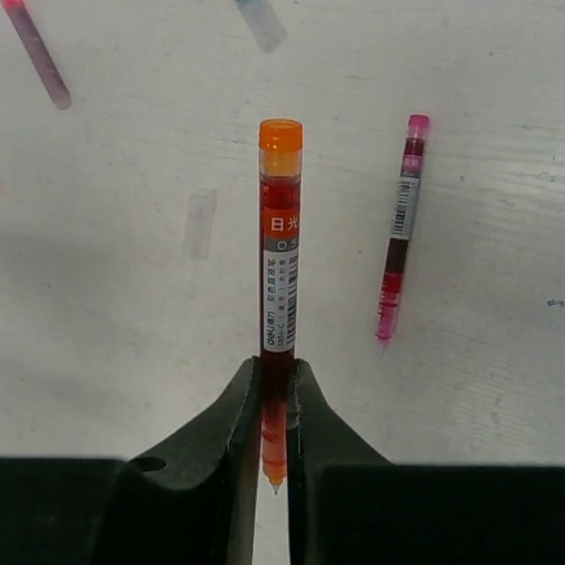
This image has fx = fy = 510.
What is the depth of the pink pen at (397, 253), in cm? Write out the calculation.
True span ≈ 11.5 cm
Edge pixels: (382, 345), (420, 115)
Span in pixels = √((420 − 382)² + (345 − 115)²) = 233 px
Depth = focal length × true span / span in pixels = 510 × 11.5 / 233 = 25.2 cm
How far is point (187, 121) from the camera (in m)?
0.31
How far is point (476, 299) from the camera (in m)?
0.24
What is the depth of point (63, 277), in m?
0.38
